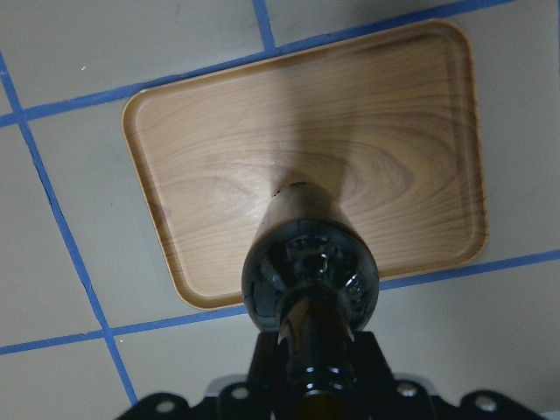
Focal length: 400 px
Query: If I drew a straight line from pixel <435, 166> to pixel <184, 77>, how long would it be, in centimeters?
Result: 24 cm
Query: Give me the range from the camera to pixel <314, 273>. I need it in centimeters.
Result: 19 cm
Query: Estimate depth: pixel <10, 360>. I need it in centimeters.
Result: 46 cm
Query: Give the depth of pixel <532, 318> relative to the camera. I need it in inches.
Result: 16 in
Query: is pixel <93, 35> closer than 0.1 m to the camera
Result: no
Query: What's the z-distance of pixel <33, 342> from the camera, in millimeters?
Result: 456 mm
